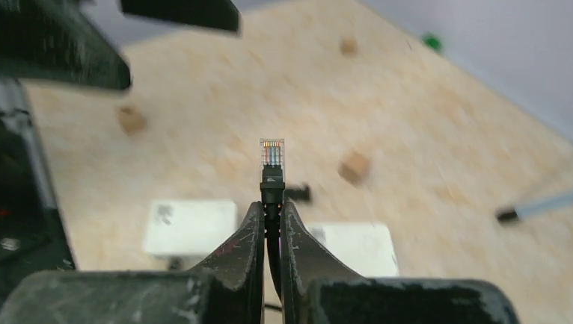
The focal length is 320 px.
Looking at the surface at (176, 95) and the surface at (509, 254), the camera sits closer to the surface at (509, 254).
The surface at (502, 252) has a depth from the camera of 15.8 inches.
The distance from the camera to the surface at (238, 190) is 17.1 inches.
distance from the surface at (502, 252) to the surface at (374, 102) is roughly 11.4 inches
From where the picture was taken, the surface at (374, 102) is about 21.9 inches away.
Of the surface at (515, 167) and the surface at (522, 98), the more remote from the camera is the surface at (522, 98).
A straight line from the surface at (522, 98) to the surface at (176, 95) would be 24.2 inches long.
The segment joining the surface at (515, 167) and the surface at (238, 190) has a length of 16.3 inches.
